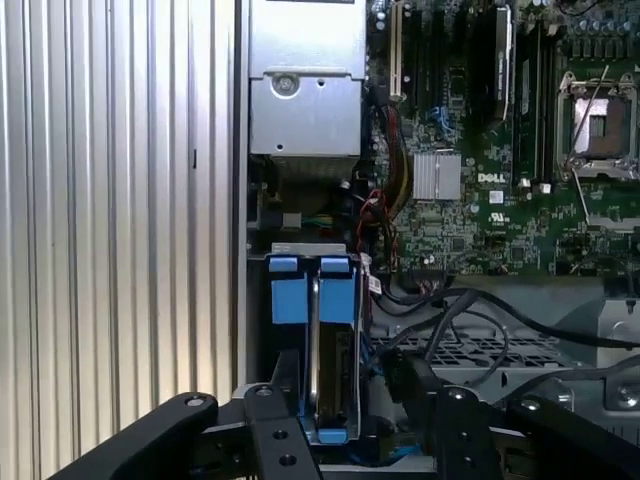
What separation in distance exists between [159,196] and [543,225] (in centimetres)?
37.1

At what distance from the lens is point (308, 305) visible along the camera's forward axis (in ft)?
0.79

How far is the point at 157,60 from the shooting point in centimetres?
37.6

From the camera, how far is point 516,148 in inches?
14.62

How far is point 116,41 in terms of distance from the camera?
14.68 inches

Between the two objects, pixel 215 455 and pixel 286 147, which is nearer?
pixel 215 455

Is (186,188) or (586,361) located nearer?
(586,361)

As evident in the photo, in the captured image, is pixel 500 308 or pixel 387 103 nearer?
pixel 387 103

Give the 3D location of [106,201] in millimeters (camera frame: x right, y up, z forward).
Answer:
(-203, 42, 375)

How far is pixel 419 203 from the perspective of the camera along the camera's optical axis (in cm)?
37.3

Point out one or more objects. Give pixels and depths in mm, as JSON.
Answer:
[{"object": "motherboard", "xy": [479, 150], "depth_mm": 375}, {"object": "disk", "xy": [315, 344], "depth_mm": 247}]

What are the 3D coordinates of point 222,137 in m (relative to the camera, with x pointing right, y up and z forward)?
(-0.093, 0.104, 0.381)

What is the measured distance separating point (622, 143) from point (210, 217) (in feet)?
1.32

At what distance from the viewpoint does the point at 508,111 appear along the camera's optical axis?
0.37 meters

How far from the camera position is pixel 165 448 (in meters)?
0.09

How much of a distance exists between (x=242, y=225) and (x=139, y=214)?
0.671ft

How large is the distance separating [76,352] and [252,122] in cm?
30.4

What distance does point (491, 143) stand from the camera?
376 mm
